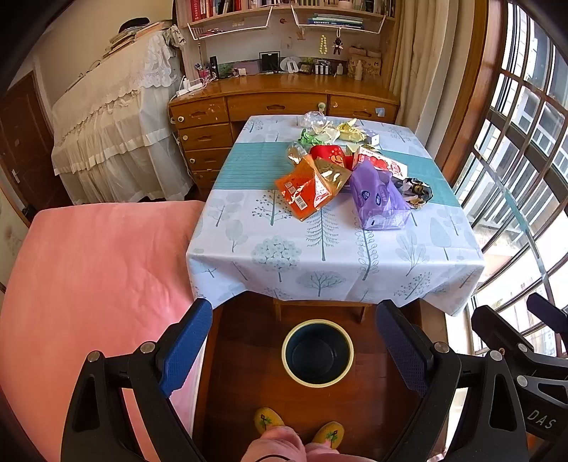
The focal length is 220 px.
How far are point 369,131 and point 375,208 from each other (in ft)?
1.275

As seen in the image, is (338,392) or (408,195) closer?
(408,195)

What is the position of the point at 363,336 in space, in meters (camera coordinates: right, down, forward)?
(0.310, 0.407, 0.862)

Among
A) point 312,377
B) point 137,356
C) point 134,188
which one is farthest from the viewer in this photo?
point 134,188

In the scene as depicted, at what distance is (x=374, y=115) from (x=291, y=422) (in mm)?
1383

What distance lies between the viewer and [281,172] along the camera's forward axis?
52.0 cm

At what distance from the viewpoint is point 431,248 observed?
379mm

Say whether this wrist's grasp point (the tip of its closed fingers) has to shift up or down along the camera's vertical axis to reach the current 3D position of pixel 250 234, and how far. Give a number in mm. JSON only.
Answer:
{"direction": "up", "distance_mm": 52}

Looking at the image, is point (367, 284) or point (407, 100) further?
point (407, 100)

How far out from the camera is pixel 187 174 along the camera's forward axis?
4.351ft

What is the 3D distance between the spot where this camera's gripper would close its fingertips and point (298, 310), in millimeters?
848

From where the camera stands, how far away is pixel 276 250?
385 mm

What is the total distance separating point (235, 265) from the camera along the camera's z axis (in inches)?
15.23

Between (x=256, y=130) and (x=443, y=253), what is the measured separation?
0.669 m

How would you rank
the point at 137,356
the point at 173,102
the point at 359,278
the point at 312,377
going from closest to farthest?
the point at 137,356, the point at 359,278, the point at 312,377, the point at 173,102

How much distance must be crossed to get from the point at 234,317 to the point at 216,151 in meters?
0.907

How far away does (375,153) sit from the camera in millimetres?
461

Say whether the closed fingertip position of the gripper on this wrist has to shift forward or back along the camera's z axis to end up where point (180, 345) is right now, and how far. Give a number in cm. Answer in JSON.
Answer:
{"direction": "back", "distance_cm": 5.6}

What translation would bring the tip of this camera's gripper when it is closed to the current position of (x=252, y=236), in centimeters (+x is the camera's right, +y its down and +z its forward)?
(-7.7, -4.7, 27.5)

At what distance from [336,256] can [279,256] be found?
0.326 ft

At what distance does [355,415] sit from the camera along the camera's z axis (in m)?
0.655

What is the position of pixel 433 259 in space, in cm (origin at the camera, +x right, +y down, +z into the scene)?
(27.6, 3.2, 36.5)

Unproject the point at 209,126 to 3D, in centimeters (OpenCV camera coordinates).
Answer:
(-45.1, -62.7, 98.8)

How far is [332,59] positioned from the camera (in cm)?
98.0

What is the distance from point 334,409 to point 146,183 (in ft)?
5.567

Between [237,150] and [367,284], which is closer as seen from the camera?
[367,284]

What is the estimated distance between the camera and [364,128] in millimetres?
673
